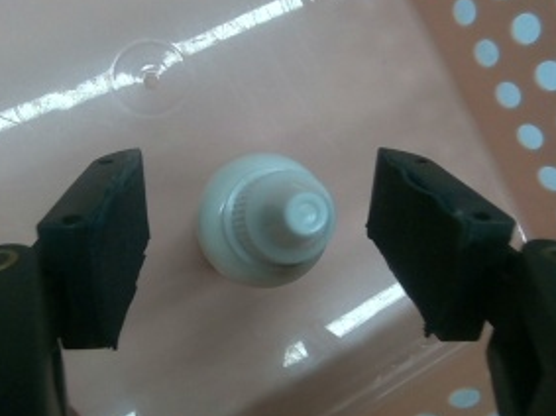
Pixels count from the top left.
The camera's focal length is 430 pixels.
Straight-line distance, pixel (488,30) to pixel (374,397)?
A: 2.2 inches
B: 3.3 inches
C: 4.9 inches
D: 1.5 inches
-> C
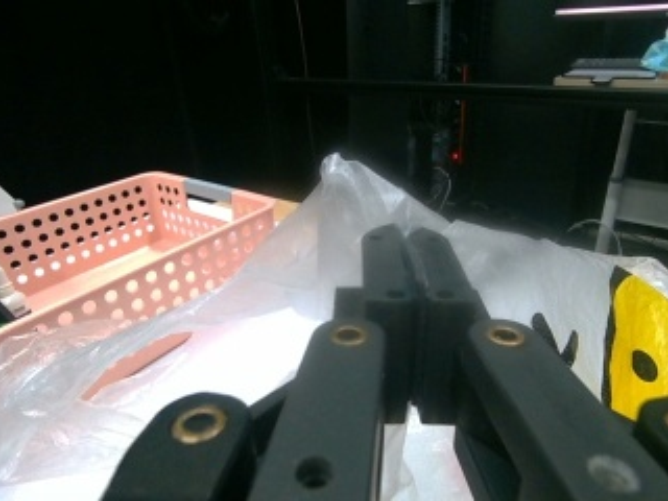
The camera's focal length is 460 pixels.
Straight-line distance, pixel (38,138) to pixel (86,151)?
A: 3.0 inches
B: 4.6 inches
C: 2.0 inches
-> B
